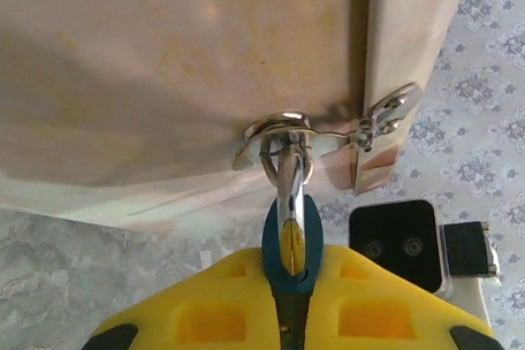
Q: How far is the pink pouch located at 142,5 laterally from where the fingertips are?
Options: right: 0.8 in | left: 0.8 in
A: left: 0.8 in
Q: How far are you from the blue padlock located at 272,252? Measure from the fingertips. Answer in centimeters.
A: 1.5 cm
